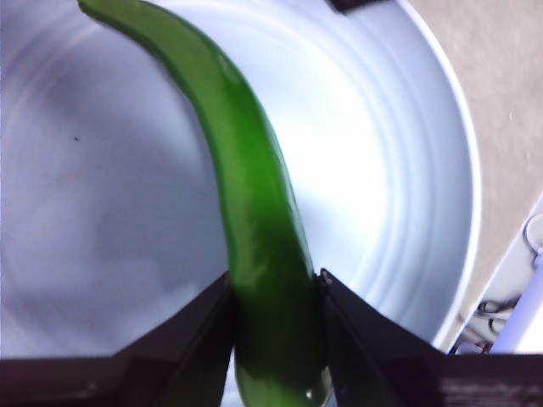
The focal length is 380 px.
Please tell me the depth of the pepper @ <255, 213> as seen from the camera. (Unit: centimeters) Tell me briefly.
The pepper @ <255, 213> is at a depth of 12 centimeters.
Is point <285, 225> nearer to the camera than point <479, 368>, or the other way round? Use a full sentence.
Looking at point <479, 368> and point <285, 225>, the camera sits closer to point <479, 368>.
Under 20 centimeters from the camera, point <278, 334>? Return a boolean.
True
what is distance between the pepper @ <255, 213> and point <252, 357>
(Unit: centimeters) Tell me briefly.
From the pepper @ <255, 213> to point <252, 357> it is 4 centimeters.
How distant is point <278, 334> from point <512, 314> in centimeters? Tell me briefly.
Point <512, 314> and point <278, 334> are 23 centimeters apart.
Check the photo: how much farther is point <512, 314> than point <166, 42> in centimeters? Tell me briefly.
The range offset of point <512, 314> beyond point <166, 42> is 11 centimeters.
